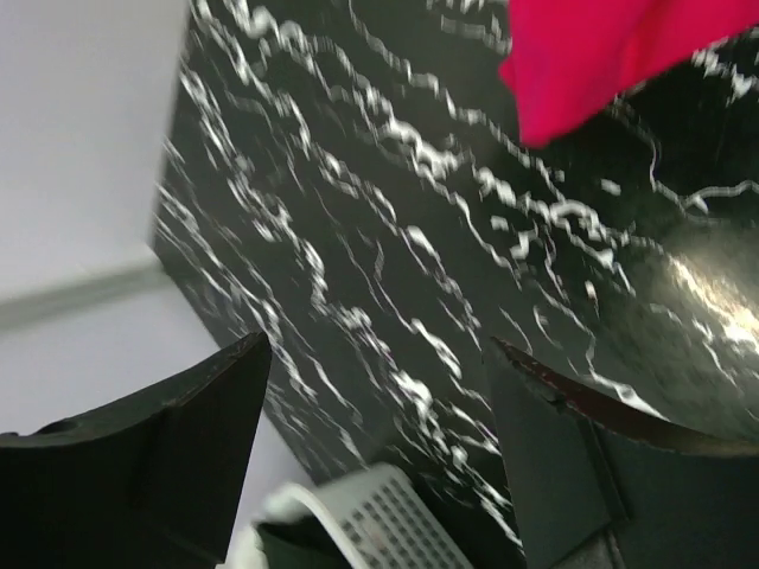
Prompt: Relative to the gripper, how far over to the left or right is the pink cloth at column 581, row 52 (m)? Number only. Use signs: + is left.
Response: -0.092

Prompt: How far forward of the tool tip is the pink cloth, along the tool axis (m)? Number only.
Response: 0.134

